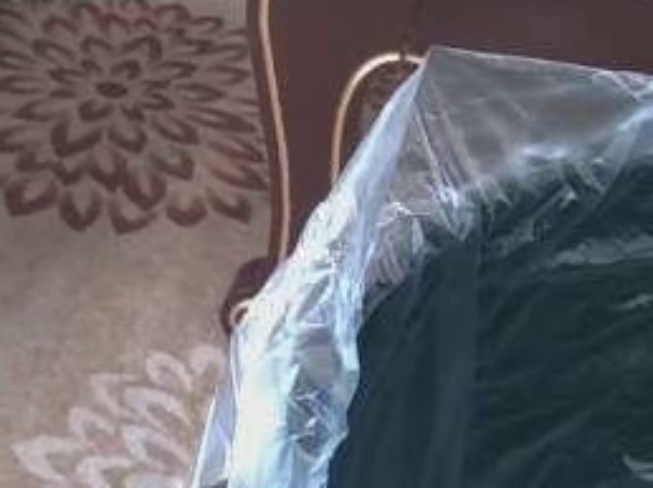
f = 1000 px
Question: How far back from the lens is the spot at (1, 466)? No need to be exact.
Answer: About 0.74 m from the camera.

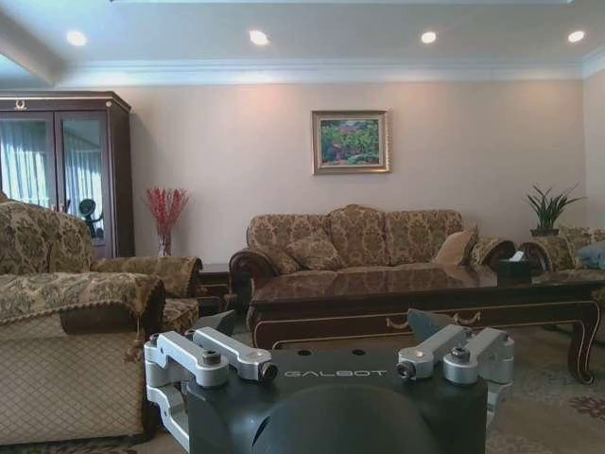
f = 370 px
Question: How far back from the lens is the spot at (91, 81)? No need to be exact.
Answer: About 3.59 m from the camera.

